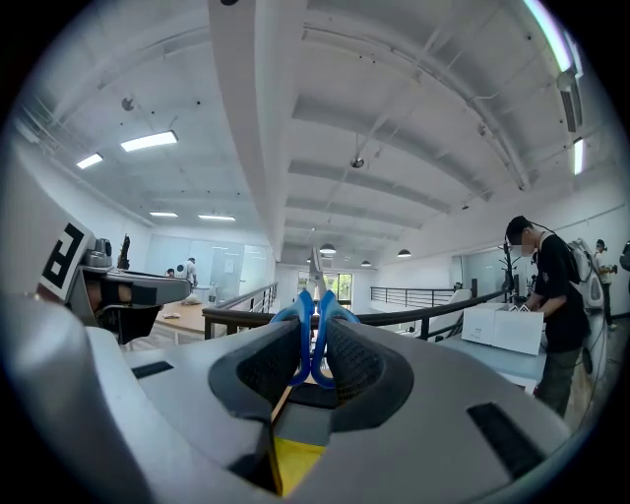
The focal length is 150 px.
* **Euclidean the surface at column 455, row 248–the surface at column 418, row 155:** 11 feet
* **closer one (the surface at column 455, row 248, the surface at column 354, row 142):** the surface at column 354, row 142
* **distance from camera to the surface at column 418, row 155:** 7 feet
* **camera depth of the surface at column 419, row 128:** 6 feet
* **distance between the surface at column 354, row 142 and the surface at column 197, row 148:** 11 feet
* **viewer distance to the surface at column 197, row 148:** 7 feet
